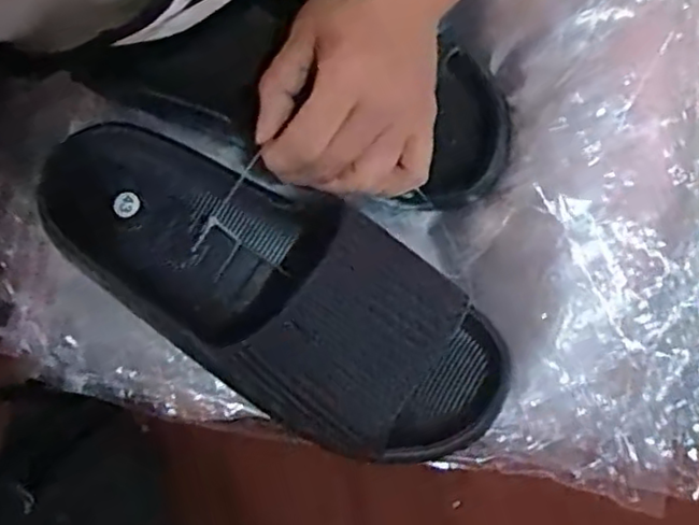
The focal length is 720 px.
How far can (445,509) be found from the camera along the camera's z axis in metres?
0.41

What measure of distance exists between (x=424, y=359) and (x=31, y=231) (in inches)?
9.31

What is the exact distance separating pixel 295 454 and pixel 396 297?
5.14 inches

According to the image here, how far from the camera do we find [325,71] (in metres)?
0.34

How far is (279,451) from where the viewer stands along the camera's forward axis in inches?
16.51

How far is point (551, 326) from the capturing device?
1.292ft

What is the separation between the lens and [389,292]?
0.35 metres

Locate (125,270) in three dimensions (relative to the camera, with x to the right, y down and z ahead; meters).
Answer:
(-0.120, 0.004, 0.383)

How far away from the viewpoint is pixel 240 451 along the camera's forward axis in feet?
1.37

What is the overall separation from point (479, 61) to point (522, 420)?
20.9 centimetres

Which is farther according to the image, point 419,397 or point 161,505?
point 161,505

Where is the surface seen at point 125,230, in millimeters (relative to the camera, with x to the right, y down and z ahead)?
(-122, -17, 391)

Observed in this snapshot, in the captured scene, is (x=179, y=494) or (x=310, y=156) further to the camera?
(x=179, y=494)

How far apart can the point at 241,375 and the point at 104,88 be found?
18.4 centimetres

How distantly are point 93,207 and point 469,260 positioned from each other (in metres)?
0.21

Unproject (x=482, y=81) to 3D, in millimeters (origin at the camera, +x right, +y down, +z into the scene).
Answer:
(79, -108, 428)

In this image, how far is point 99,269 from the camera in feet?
1.25

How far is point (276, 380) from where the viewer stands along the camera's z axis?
35.9 cm

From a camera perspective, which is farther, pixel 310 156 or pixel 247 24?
pixel 247 24

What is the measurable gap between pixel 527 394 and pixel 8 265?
0.30 metres

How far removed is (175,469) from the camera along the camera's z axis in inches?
16.44

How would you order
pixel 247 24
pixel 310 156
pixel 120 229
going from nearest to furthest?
pixel 310 156
pixel 120 229
pixel 247 24

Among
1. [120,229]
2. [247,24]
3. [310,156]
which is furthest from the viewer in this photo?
[247,24]
